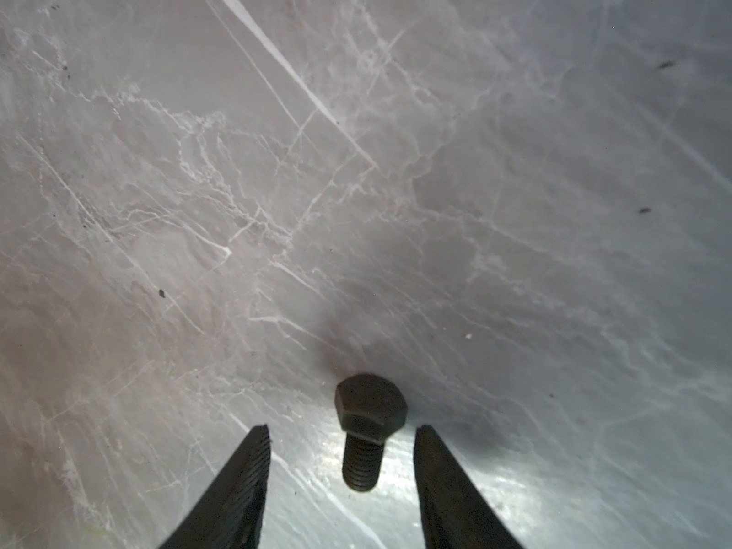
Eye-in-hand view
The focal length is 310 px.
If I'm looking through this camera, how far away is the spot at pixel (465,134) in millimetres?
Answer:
106
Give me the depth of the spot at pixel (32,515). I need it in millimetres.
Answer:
164
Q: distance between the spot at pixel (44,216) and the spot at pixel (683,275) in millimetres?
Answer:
270
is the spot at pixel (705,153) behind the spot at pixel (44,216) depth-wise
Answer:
No
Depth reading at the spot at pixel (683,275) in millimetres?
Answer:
96
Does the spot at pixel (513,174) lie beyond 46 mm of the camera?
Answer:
Yes
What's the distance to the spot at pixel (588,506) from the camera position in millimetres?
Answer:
104
